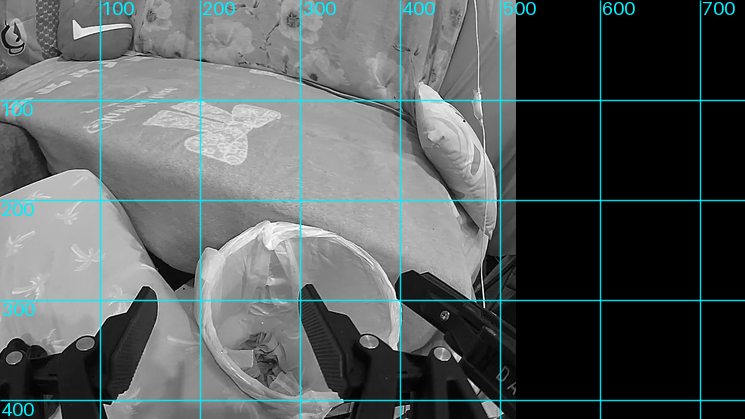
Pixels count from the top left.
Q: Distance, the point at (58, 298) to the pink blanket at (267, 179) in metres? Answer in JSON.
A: {"estimate_m": 0.326}
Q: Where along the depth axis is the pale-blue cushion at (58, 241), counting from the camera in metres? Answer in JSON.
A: {"estimate_m": 0.281}
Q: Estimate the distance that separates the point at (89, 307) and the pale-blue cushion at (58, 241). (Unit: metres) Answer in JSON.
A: {"estimate_m": 0.117}
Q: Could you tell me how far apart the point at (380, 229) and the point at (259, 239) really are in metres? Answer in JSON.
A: {"estimate_m": 0.185}
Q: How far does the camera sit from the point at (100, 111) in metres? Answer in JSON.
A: {"estimate_m": 0.471}
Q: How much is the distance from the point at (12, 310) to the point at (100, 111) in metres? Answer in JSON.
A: {"estimate_m": 0.436}
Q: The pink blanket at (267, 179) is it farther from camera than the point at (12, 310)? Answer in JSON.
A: {"estimate": true}
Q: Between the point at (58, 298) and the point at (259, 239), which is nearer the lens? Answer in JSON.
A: {"estimate": "point at (58, 298)"}
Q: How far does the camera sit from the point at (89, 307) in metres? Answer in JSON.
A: {"estimate_m": 0.232}
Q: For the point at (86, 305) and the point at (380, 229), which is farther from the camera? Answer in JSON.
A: {"estimate": "point at (380, 229)"}
